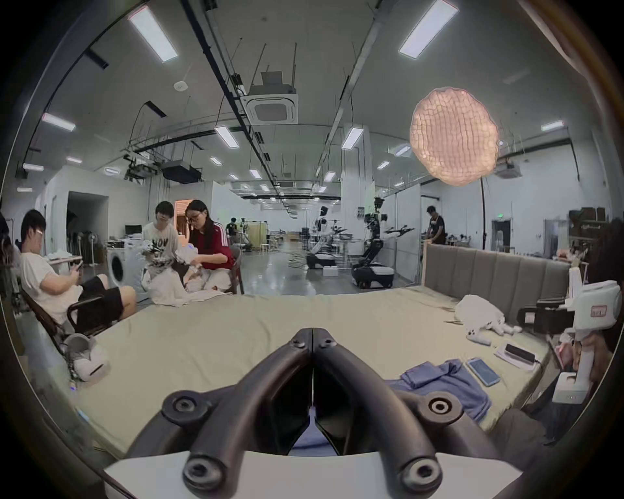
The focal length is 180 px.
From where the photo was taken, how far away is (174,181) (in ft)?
19.762

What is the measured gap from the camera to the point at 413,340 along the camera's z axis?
0.624 meters

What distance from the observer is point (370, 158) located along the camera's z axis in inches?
237.83

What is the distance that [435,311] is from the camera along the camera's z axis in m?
0.850

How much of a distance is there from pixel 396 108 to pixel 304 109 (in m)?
2.977

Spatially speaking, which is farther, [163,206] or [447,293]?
[163,206]

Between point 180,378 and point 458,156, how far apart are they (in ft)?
6.785

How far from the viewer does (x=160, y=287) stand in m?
0.914

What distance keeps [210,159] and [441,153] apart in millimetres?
7890

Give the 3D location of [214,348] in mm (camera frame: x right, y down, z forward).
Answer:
(-372, 374, 574)

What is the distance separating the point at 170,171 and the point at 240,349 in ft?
24.247

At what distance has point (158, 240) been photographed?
1531 mm

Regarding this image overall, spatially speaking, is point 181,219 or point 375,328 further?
point 181,219

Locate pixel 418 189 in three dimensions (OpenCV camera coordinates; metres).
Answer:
(1.795, -1.033, 2.699)

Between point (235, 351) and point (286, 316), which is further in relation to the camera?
point (286, 316)

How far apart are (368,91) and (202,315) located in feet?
20.074

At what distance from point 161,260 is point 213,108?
5171 millimetres

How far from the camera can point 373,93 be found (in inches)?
151.85

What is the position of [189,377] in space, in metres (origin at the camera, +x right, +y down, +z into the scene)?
(-0.376, 0.390, 0.392)

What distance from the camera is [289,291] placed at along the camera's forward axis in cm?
294.3

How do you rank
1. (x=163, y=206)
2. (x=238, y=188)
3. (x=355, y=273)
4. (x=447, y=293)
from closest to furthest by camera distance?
(x=447, y=293)
(x=163, y=206)
(x=355, y=273)
(x=238, y=188)

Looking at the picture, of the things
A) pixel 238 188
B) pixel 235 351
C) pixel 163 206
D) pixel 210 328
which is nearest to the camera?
pixel 235 351

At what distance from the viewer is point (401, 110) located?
433.9cm
